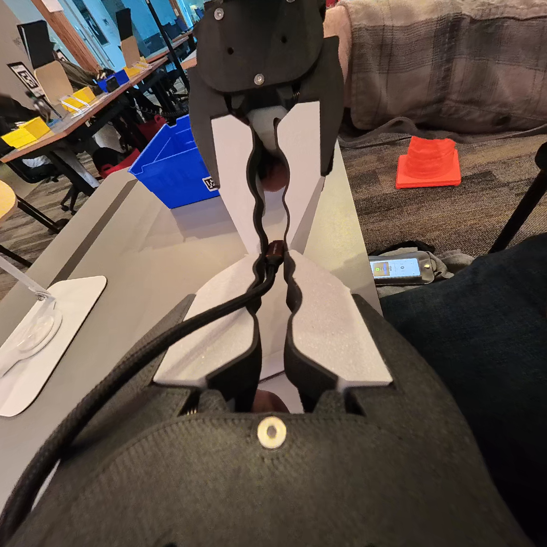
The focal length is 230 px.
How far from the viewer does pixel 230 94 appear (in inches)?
5.28

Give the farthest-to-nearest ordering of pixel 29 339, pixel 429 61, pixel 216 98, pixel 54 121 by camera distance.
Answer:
pixel 54 121 > pixel 29 339 > pixel 429 61 > pixel 216 98

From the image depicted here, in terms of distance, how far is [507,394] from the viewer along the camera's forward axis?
0.196 metres

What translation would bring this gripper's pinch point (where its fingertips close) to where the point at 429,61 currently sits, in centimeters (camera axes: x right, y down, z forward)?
(12.5, -16.0, 4.2)

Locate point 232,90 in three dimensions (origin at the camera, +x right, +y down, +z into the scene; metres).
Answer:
(-0.023, -0.105, 0.132)

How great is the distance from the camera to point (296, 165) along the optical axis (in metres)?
0.136

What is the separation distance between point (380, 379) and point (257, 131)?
0.160 metres

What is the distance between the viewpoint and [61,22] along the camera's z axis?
2.937m

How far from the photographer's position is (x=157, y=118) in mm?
2924

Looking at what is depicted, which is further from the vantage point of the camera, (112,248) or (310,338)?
(112,248)

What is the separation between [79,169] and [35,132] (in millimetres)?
459

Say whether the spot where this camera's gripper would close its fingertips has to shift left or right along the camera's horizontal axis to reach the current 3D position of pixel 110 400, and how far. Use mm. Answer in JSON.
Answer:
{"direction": "left", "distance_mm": 42}

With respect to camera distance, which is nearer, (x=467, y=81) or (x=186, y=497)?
(x=186, y=497)

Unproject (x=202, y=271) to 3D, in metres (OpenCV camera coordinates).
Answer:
(-0.110, -0.002, 0.356)

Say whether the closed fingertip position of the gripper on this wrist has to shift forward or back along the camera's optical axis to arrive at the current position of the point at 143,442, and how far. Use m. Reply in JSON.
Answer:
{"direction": "back", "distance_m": 0.095}

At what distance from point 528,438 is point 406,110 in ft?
0.966

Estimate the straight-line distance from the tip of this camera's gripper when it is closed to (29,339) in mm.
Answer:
474

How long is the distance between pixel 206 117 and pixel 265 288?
0.375 feet

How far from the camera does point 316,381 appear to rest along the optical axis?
2.62 inches

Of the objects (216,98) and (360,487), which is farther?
(216,98)

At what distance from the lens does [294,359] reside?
69 millimetres

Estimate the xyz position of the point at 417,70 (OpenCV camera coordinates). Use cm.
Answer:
(11.8, -16.6, 18.8)

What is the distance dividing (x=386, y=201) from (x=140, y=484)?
57.30 inches

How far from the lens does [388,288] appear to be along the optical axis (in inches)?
24.93

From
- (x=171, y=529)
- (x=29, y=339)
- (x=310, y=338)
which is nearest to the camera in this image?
(x=171, y=529)

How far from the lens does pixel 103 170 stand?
2428mm

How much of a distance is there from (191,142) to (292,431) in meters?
0.671
